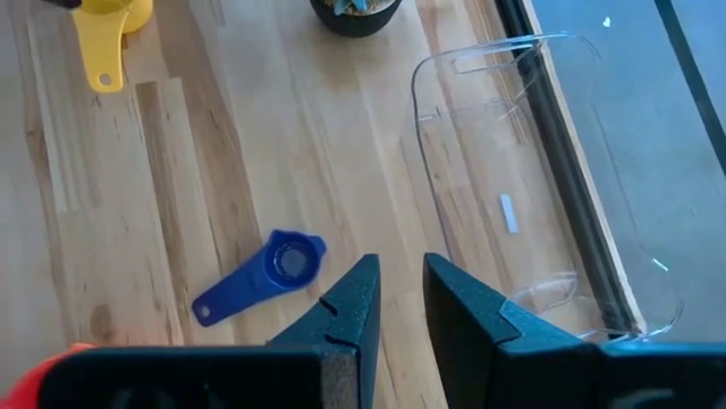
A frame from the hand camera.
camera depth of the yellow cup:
13 in
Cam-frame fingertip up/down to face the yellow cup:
Up
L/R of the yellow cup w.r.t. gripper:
Left
